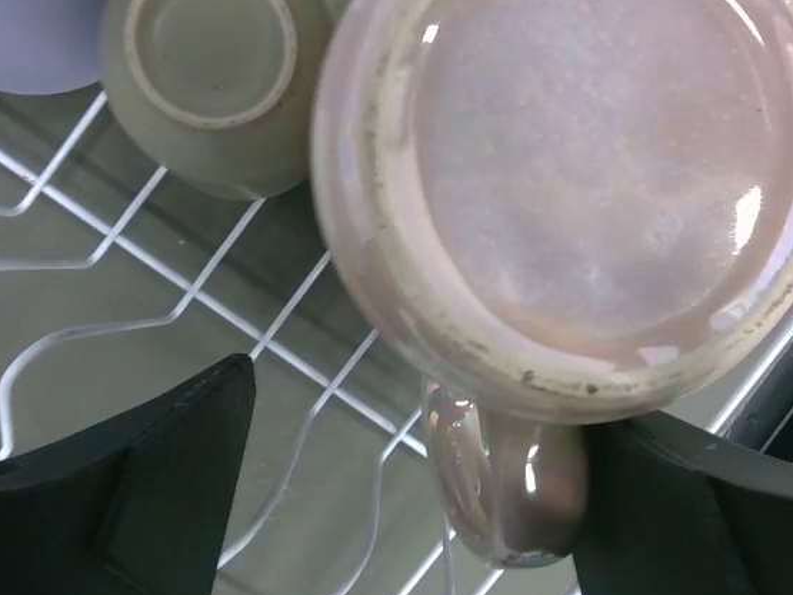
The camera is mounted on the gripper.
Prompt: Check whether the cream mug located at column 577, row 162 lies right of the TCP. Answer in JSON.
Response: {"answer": true}

